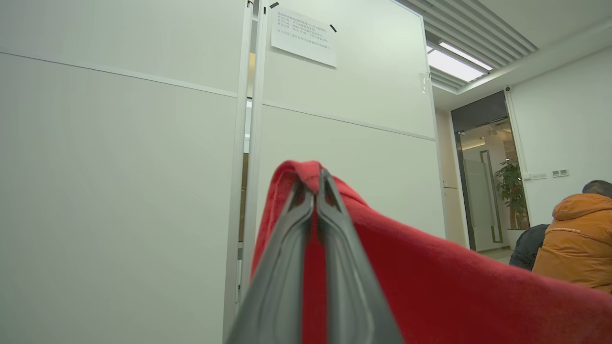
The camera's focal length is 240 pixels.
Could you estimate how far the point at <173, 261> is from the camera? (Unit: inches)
About 24.6 inches from the camera.
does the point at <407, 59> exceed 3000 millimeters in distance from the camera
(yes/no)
no
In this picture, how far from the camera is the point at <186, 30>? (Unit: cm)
Roughly 74.5 centimeters.
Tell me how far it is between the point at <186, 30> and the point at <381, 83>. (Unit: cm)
approx 89.0 centimeters
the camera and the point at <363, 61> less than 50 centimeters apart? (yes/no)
no
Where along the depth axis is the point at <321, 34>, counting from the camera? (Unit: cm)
That's 104.3 centimeters.
